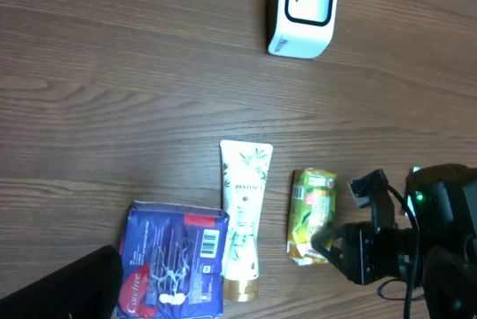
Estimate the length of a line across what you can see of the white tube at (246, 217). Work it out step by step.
Real span ≈ 21.3 cm
Edges: (246, 141), (246, 299)
Span in the image = 299 − 141 = 158 px
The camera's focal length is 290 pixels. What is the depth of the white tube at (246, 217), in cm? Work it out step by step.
Depth = focal length × real span / span in the image = 290 × 21.3 / 158 = 39.1 cm
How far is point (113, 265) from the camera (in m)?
0.091
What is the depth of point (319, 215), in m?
0.418
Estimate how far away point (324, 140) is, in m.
0.471
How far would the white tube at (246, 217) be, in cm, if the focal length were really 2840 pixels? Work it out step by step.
Depth = focal length × real span / span in the image = 2840 × 21.3 / 158 = 382.9 cm
